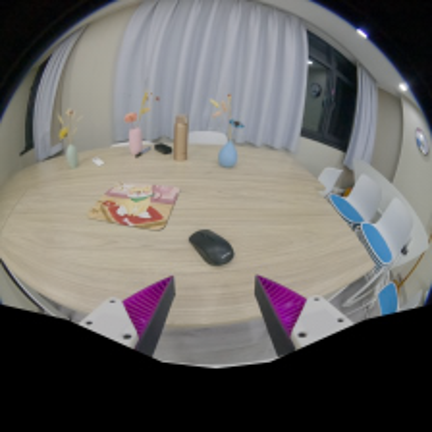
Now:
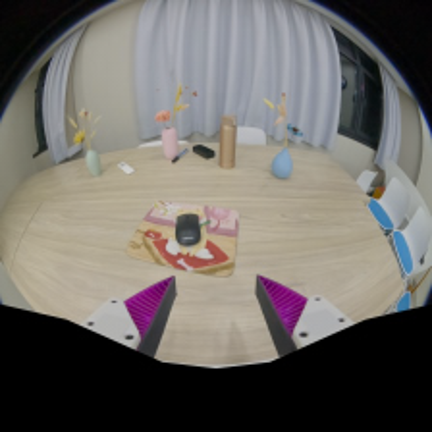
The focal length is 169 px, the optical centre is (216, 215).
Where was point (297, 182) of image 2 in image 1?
[243, 170]
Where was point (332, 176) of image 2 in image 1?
[283, 168]
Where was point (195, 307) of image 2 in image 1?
[129, 251]
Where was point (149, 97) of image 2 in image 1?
[125, 103]
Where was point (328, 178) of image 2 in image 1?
[278, 169]
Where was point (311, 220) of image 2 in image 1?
[248, 196]
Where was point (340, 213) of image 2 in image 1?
[283, 193]
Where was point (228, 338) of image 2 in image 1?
[151, 277]
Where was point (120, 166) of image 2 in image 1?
[93, 160]
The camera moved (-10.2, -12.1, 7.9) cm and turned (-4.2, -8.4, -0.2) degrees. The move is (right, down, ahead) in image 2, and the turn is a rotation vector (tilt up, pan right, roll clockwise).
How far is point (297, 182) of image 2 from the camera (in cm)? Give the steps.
In image 1: (243, 170)
Lens distortion: too large to triangulate
Depth ~ 62.4 cm
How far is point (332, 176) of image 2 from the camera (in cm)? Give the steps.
In image 1: (283, 168)
Lens distortion: too large to triangulate
Depth ~ 70.8 cm
